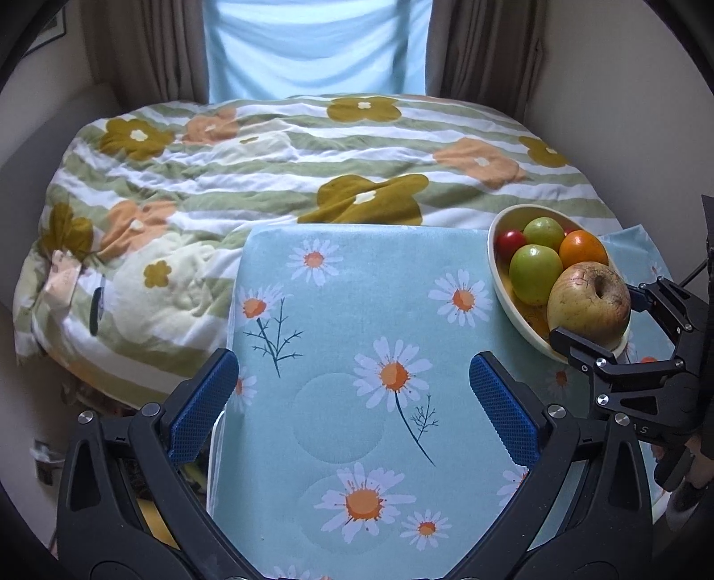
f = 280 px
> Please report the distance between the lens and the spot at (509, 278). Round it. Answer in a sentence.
The range from the camera to the spot at (509, 278) is 10 in.
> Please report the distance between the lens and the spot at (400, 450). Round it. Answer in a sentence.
The range from the camera to the spot at (400, 450) is 6 in.
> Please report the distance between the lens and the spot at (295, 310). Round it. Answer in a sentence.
The range from the camera to the spot at (295, 310) is 9 in.
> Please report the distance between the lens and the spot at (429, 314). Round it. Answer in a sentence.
The range from the camera to the spot at (429, 314) is 9 in.
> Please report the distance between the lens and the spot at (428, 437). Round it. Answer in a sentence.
The range from the camera to the spot at (428, 437) is 7 in.
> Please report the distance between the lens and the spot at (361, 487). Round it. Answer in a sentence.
The range from the camera to the spot at (361, 487) is 6 in.
